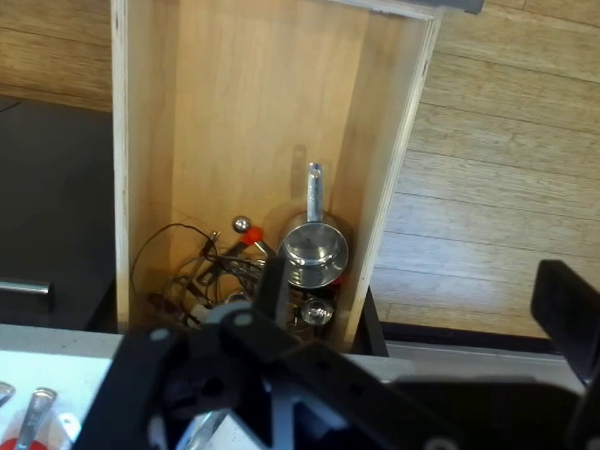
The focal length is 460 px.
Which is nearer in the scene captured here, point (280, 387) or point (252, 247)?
point (280, 387)

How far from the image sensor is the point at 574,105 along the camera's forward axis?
48.41 inches

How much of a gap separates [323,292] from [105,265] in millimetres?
283

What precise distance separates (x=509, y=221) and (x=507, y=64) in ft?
1.57

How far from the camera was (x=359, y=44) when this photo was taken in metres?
0.47

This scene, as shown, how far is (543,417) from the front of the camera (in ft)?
0.27

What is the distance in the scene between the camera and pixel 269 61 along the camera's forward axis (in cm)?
47.4

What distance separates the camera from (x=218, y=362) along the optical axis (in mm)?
113

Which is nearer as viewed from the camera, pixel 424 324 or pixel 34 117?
pixel 34 117

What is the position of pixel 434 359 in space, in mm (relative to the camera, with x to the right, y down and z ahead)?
(464, 466, 1562)

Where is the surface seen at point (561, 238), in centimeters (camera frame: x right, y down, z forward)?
(83.9, 4.3, 143.1)

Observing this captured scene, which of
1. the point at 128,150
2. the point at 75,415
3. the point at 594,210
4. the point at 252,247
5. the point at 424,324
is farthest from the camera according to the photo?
the point at 424,324

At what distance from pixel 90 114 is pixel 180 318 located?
2.725 ft

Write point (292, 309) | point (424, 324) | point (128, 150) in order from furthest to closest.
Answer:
point (424, 324)
point (292, 309)
point (128, 150)

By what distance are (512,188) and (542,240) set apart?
22.9 cm

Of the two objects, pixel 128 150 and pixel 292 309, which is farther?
pixel 292 309

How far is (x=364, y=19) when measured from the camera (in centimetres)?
45.7

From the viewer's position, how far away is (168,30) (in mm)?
458

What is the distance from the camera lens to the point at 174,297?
605mm

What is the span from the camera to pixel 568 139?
1276 millimetres

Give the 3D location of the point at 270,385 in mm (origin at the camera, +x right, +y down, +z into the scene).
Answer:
(-6, 34, 97)

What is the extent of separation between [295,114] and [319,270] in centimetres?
18.1

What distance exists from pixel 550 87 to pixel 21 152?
4.139 ft
